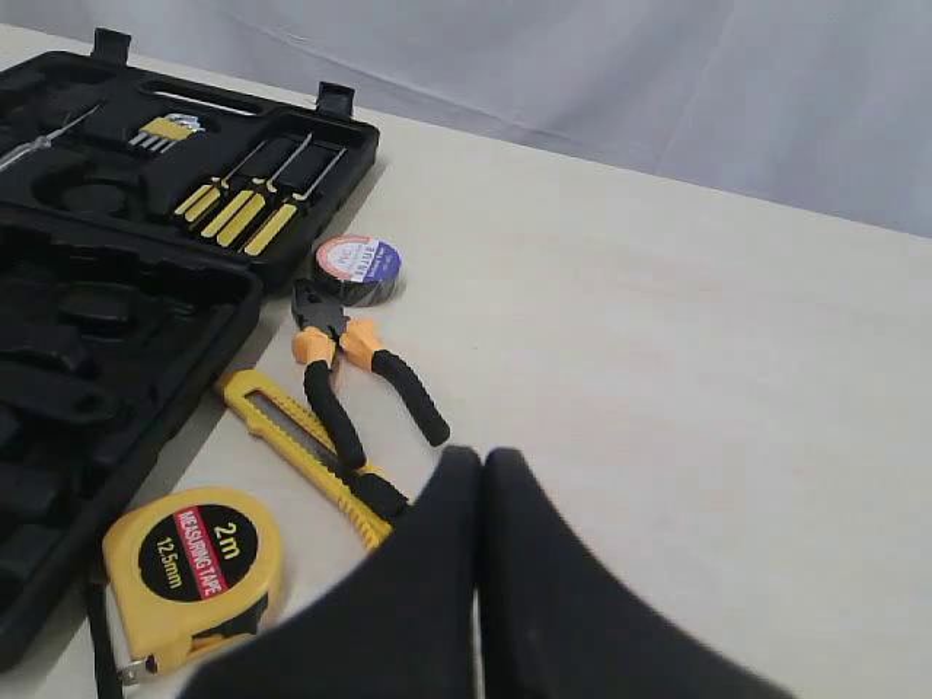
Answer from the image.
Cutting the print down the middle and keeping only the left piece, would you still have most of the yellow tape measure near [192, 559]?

yes

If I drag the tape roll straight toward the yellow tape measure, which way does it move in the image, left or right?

left

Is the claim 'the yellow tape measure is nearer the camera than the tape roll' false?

no

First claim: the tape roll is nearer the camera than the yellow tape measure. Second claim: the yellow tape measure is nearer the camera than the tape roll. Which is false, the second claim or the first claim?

the first claim

